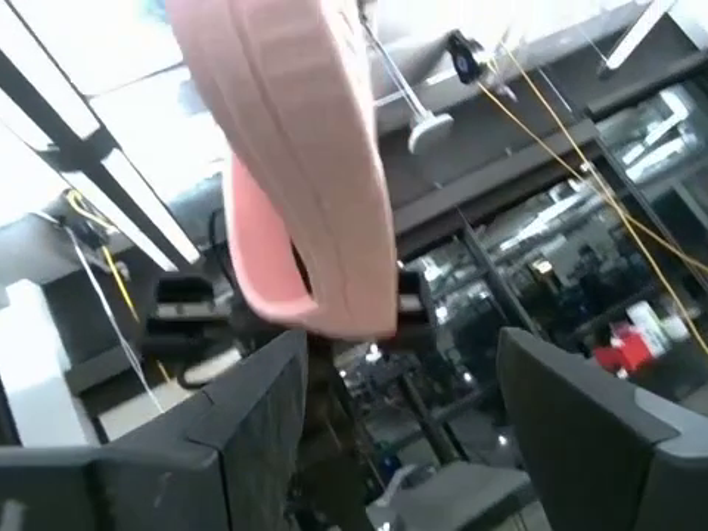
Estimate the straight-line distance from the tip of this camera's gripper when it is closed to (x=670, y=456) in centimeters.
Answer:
5.9

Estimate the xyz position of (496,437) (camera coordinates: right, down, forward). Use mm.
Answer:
(1144, 1383, 3818)

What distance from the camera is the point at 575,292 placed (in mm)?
4165

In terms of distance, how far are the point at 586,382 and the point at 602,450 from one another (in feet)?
0.042

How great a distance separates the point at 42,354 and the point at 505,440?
3.622m

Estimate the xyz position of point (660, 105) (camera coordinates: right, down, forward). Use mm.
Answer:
(3030, -1584, 4648)

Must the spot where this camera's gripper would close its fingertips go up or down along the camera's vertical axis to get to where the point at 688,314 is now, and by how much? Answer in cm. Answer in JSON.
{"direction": "down", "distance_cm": 25.5}

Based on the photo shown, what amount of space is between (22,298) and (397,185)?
317.2 centimetres

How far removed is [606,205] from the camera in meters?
4.406

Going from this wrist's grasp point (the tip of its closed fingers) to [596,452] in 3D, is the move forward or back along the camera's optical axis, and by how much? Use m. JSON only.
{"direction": "back", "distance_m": 0.041}

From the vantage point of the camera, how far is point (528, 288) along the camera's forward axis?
13.727ft

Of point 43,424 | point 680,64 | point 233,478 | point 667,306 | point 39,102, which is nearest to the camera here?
point 233,478

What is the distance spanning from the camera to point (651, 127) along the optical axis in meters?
4.577

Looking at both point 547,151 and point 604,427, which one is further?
point 547,151

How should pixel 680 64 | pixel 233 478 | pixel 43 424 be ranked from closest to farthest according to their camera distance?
1. pixel 233 478
2. pixel 43 424
3. pixel 680 64

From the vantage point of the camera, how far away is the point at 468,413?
12.786 ft

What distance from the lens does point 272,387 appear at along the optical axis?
76mm

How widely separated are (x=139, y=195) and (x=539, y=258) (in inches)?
133.78

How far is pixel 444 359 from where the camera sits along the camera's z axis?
13.270 ft

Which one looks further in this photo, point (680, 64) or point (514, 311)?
point (680, 64)

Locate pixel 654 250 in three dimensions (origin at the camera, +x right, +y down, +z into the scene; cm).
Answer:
(271.3, -13.9, 425.4)

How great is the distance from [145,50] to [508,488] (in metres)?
2.183

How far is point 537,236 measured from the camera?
4.338m

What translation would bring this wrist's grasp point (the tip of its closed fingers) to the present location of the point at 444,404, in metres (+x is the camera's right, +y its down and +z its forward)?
(0.737, 1.134, 3.830)

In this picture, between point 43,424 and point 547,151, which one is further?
point 547,151

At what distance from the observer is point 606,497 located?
0.216 ft

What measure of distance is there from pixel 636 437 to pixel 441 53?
4.309 meters
